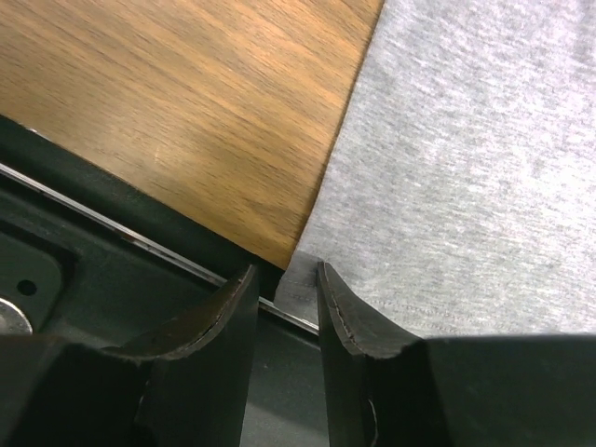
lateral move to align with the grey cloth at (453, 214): 69 mm right.
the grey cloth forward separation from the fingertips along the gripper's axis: 20 mm.
